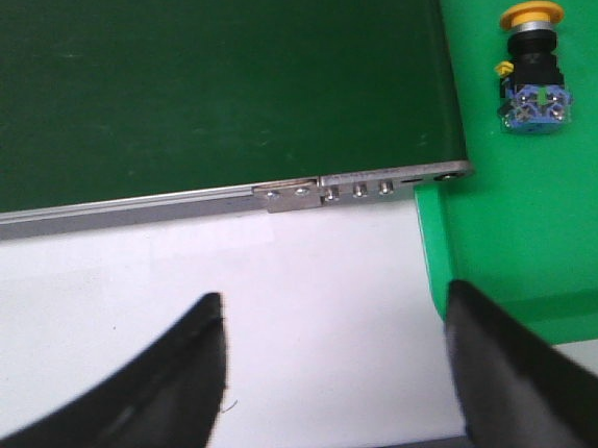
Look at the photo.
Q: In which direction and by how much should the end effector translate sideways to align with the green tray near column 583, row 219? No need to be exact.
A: Should be 16 cm to the right.
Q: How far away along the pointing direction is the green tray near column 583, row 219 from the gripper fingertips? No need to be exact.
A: 20 cm forward.
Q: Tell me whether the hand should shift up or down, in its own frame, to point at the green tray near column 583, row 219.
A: You'd move down.
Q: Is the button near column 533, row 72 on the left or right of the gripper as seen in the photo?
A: Pretty sure it's right.
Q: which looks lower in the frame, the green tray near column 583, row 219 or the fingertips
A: The fingertips are lower in the frame.
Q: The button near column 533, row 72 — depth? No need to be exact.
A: Roughly 32 cm.
